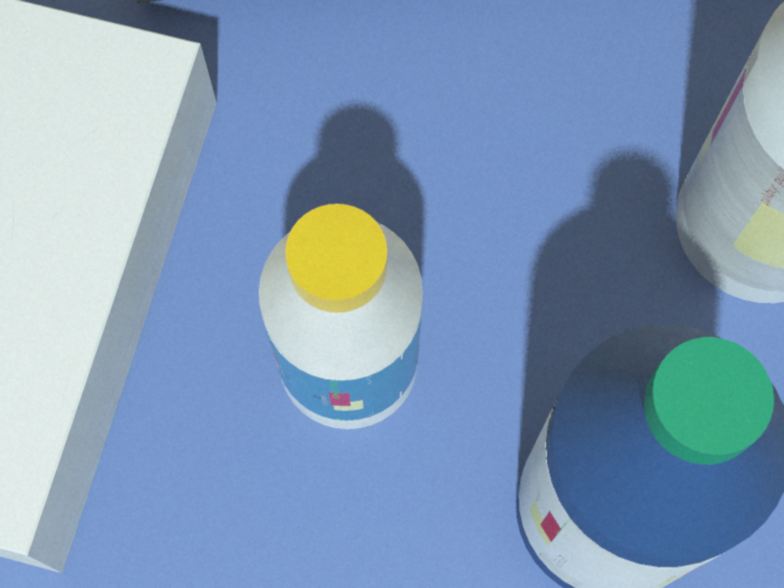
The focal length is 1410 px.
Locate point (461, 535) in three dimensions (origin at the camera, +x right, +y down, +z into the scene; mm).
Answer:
(25, 88, 515)

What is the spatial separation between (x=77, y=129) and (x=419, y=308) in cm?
14.9

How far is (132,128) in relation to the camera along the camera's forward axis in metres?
0.506

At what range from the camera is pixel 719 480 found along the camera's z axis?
370mm

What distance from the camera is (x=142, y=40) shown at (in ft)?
1.694

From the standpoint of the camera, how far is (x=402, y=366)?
0.473m

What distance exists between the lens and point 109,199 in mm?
498

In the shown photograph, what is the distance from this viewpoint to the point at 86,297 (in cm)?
48.7

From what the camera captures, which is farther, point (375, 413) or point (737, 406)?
point (375, 413)

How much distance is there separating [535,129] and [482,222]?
0.045 m

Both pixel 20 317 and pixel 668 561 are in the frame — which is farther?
pixel 20 317

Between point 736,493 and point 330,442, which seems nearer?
point 736,493

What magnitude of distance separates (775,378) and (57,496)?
0.877 feet

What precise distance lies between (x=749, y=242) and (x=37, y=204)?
25.1 cm

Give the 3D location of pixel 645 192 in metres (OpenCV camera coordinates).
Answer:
(0.100, -0.040, 0.555)

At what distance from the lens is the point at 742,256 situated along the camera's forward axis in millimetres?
507

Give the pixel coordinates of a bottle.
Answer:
(652,461)

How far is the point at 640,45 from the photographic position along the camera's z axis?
22.63 inches
